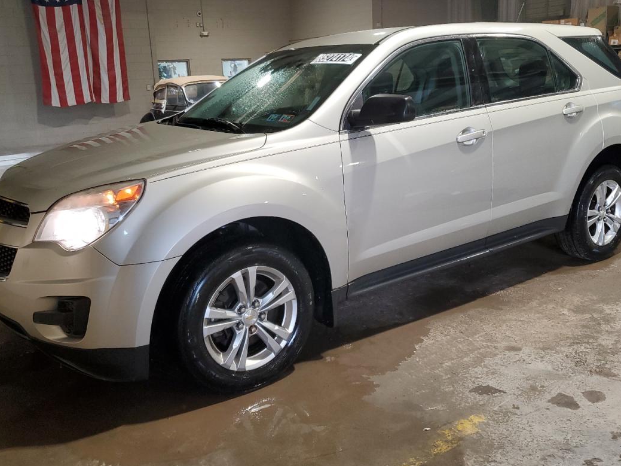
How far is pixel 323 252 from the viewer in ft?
9.05

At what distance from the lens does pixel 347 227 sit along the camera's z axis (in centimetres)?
278

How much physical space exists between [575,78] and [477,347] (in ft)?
6.14

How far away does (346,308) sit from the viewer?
11.9 ft

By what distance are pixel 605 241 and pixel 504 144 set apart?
138 cm

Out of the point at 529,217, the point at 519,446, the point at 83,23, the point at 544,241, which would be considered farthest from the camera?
the point at 83,23

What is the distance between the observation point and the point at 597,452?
2.12 metres

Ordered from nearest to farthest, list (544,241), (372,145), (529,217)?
(372,145), (529,217), (544,241)

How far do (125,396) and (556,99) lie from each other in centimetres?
289

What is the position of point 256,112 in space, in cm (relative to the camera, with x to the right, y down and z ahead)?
(-28, -62, 304)

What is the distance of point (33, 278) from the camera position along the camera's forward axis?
2334 millimetres

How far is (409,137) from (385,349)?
1076mm

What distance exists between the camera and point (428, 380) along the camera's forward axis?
2698 millimetres

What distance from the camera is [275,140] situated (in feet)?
8.61

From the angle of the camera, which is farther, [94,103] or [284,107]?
[94,103]

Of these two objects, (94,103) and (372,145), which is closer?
(372,145)

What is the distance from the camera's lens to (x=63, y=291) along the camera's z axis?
7.52 feet

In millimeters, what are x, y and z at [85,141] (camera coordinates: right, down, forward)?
(-1203, -490, 3187)

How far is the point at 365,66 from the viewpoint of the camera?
2899 millimetres

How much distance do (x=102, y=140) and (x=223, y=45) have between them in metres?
17.0

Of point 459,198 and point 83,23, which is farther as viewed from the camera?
point 83,23

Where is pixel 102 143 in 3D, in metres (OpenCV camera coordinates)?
(-1.04, -0.45, 2.97)

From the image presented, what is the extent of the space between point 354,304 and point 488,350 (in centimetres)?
98
